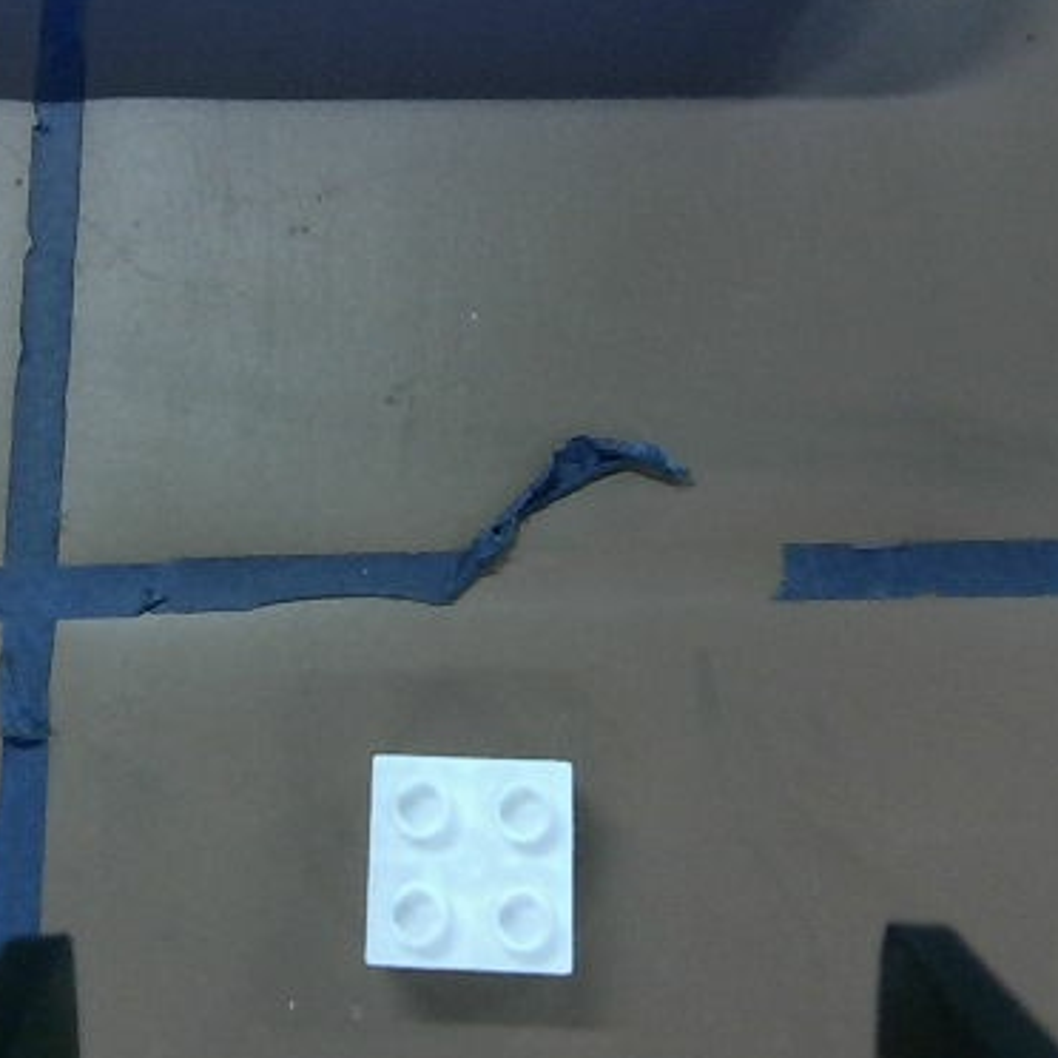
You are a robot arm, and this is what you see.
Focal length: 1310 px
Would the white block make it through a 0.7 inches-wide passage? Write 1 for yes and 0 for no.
0
